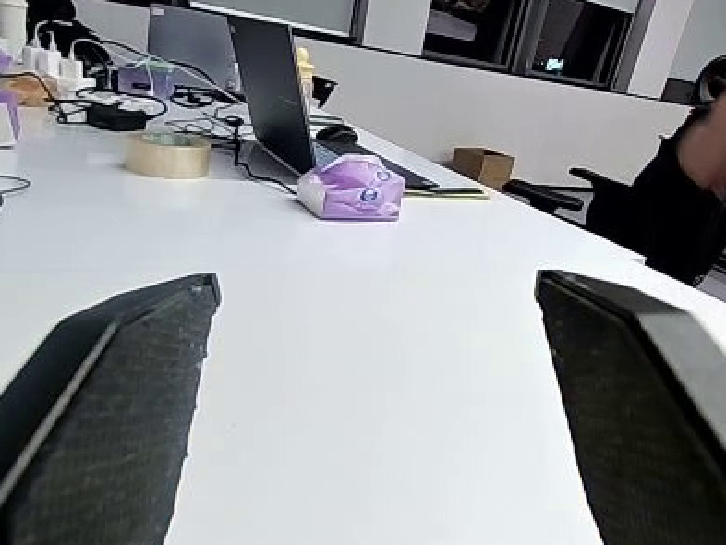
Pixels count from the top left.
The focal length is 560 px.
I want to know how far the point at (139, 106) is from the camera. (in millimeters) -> 1146
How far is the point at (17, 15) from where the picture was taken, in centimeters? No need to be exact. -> 136
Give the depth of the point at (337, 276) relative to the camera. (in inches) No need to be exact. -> 21
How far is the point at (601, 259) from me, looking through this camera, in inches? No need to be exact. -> 30
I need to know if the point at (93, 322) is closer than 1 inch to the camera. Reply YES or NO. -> NO
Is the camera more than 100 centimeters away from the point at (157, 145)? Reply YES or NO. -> NO
